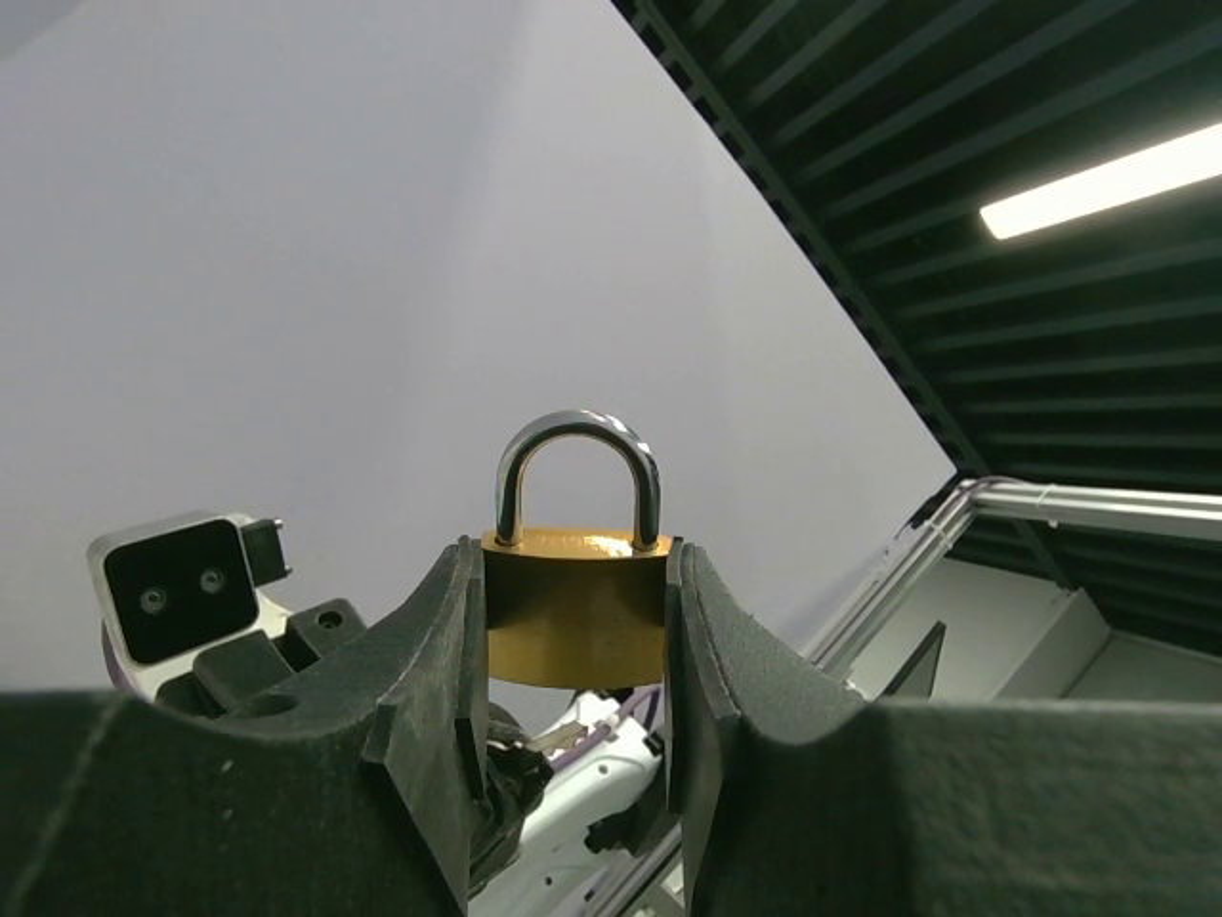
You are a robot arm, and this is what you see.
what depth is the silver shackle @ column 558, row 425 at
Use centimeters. about 13.3 cm
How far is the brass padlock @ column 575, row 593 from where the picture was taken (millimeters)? about 135 mm
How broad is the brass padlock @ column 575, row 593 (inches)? about 1.4 in
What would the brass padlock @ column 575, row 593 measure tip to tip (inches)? about 2.1 in
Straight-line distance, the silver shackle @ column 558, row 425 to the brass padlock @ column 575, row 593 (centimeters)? about 3.0 cm
